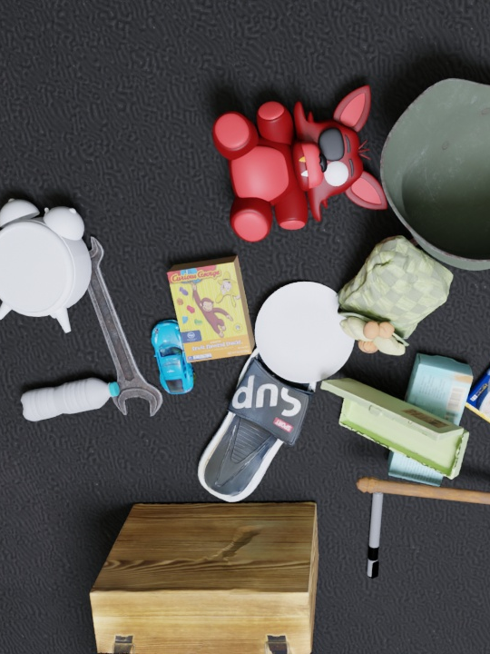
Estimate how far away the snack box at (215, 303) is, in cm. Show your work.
Opposite edges: (201, 261), (221, 358)
True size parallel to the image plane ≈ 13.3 cm
Apparent size = √((221 - 201)² + (358 - 261)²) = 99 px
Focal length ≈ 830 px
Depth = focal length · true size / apparent size = 830 · 13.3 / 99 = 111.5 cm
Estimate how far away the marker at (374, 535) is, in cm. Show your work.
Opposite edges: (377, 492), (371, 577)
True size parallel to the image plane ≈ 12.5 cm
Apparent size = √((377 - 371)² + (577 - 492)²) = 85 px
Depth = focal length · true size / apparent size = 830 · 12.5 / 85 = 122.1 cm
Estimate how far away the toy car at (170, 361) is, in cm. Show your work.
Opposite edges: (164, 319), (181, 394)
True size parallel to the image plane ≈ 10.5 cm
Apparent size = √((181 - 164)² + (394 - 319)²) = 77 px
Depth = focal length · true size / apparent size = 830 · 10.5 / 77 = 113.2 cm
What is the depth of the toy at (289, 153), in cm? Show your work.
Opposite edges: (212, 139), (371, 106)
True size parallel to the image plane ≈ 19.8 cm
Apparent size = √((371 - 212)² + (139 - 106)²) = 162 px
Depth = focal length · true size / apparent size = 830 · 19.8 / 162 = 101.4 cm
